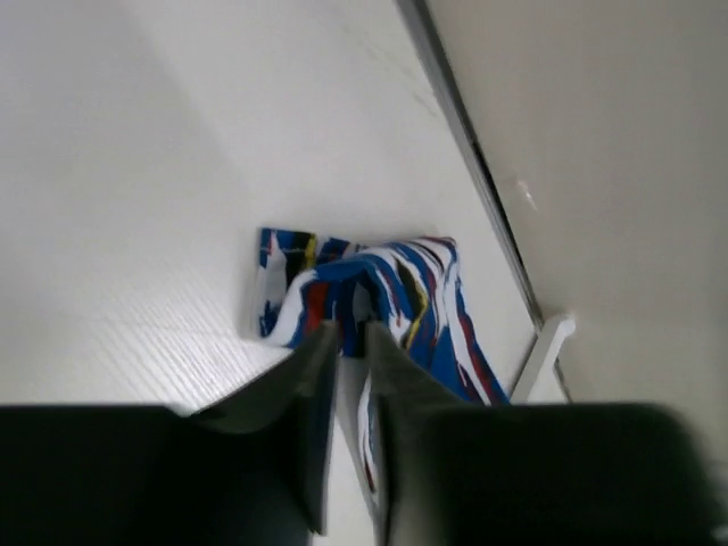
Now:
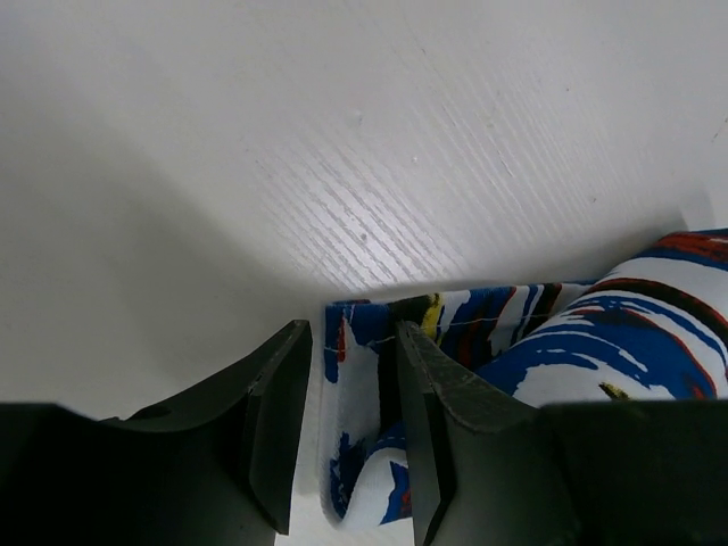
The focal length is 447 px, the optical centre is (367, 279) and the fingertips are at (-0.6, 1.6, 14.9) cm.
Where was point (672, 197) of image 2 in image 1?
[419, 222]
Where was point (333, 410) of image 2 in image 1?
[263, 285]
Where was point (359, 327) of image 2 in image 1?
[279, 239]
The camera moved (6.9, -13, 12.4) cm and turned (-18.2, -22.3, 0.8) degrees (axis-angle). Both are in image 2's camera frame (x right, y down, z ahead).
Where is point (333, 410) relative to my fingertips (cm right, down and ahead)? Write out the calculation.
Same point in image 1: (263, 285)
Lens distortion: small
Corrected for the turn = (263, 285) rotated by (18.2, 22.3, -0.8) degrees = (439, 138)
Parallax in y = 138 - 410 = -272 px
Pixels from centre = 138 - 279 = -141 px
Depth = (focal length * move down - pixels from centre * move ahead) / parallax = (447 * (-13) - (-141) * 12.4) / (-272) = (-5811 - (-1748.4)) / (-272) = -4062.6 / (-272) = 14.9 cm
Right of the camera = (x - centre x) * depth / focal length = (333 - 367) * 14.9 / 447 = -1.1 cm
Down from the camera = (y - centre y) * depth / focal length = (410 - 279) * 14.9 / 447 = 4.4 cm
Offset = (right, down, depth) - fingertips = (-1.1, 4.4, 14.9) - (-0.6, 1.6, 14.9) = (-0.5, 2.8, 0.0) cm
Between the fingers? maybe
